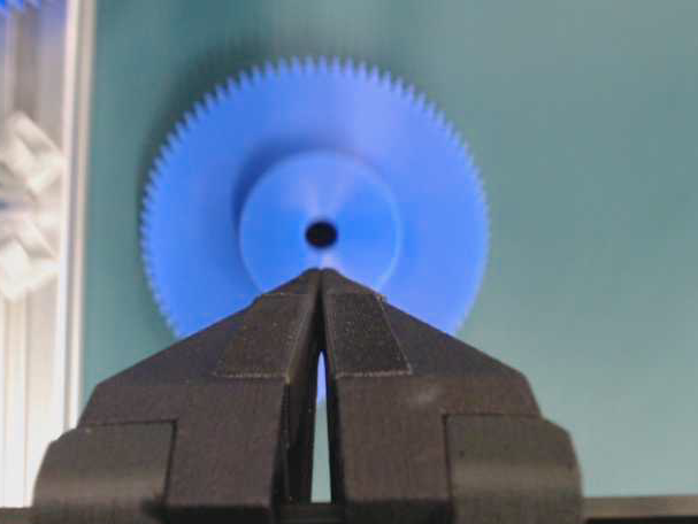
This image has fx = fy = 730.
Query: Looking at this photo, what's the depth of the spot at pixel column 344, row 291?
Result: 14.1 centimetres
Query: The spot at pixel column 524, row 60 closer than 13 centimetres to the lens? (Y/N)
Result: N
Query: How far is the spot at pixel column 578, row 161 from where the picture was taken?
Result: 27.8 centimetres
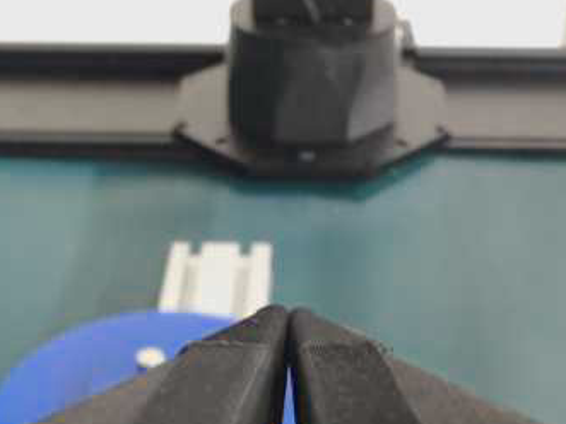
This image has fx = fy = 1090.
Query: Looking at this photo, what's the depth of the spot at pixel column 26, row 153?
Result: 82.4 centimetres
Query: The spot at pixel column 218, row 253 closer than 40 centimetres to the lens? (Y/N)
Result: N
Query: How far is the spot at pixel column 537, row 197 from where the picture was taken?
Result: 76.9 centimetres
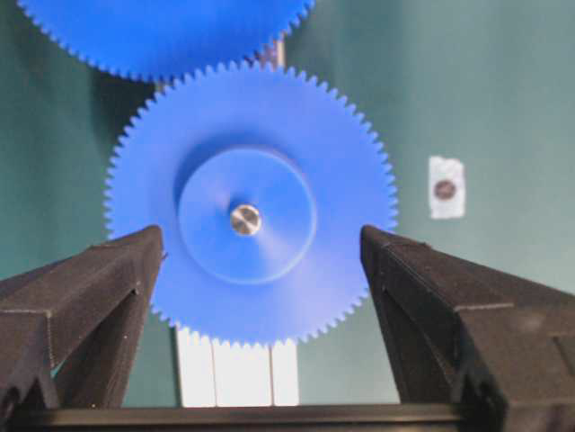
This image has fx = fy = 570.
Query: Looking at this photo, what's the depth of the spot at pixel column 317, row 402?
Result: 32.1 centimetres
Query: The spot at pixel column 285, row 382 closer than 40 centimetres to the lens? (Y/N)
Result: Y
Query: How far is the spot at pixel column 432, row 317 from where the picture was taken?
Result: 10.9 centimetres
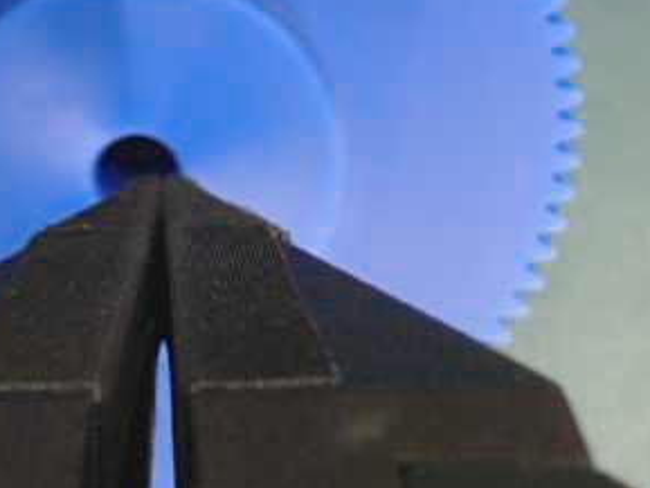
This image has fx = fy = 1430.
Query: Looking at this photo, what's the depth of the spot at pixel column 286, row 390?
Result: 9.9 centimetres
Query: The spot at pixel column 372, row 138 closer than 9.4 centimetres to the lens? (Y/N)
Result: N
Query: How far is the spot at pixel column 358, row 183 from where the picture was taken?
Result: 20.0 centimetres
